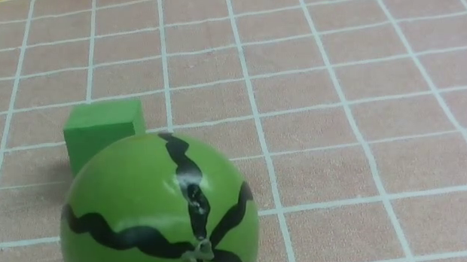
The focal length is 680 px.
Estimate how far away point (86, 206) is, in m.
0.242
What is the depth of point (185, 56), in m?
0.439
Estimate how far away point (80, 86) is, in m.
0.432
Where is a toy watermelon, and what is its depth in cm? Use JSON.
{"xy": [159, 233], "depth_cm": 23.2}
